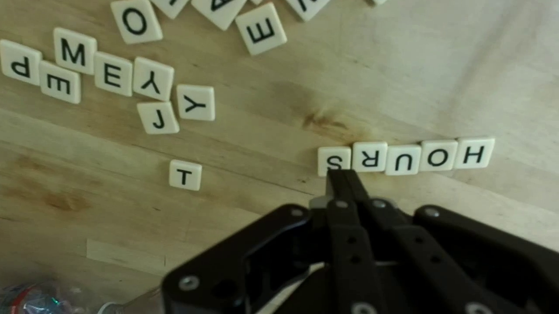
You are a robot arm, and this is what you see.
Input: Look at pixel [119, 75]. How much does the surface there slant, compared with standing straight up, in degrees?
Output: 87 deg
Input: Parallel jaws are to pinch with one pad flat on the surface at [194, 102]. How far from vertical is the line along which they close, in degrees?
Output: 2 deg
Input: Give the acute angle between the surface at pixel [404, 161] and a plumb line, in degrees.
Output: 87 deg
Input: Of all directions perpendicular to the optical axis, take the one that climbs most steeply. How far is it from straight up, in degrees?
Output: 57 deg
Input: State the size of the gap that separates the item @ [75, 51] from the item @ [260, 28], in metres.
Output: 0.070 meters
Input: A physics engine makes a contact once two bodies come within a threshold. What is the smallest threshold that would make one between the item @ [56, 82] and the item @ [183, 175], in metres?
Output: 0.057 meters
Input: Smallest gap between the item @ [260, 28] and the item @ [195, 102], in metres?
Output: 0.029 meters
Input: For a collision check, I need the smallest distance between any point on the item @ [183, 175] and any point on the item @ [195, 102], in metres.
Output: 0.030 meters
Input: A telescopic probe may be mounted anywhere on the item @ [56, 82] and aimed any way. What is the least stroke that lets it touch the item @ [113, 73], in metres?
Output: 0.008 meters
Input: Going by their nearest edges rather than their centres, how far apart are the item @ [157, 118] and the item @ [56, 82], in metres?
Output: 0.030 meters
